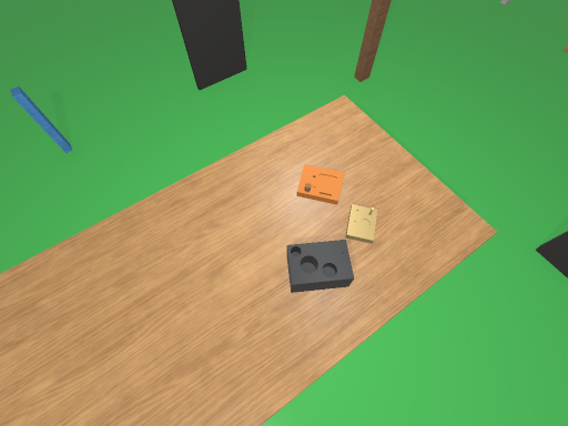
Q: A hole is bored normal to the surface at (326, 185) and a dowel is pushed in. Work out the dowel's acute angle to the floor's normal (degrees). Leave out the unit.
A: 1
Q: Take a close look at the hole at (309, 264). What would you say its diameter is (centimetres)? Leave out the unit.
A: 4.6
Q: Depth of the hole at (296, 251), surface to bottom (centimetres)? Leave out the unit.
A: 3.9
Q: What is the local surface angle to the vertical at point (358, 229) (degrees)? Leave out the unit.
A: 87
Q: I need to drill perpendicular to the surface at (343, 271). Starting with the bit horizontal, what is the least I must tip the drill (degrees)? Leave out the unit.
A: 89
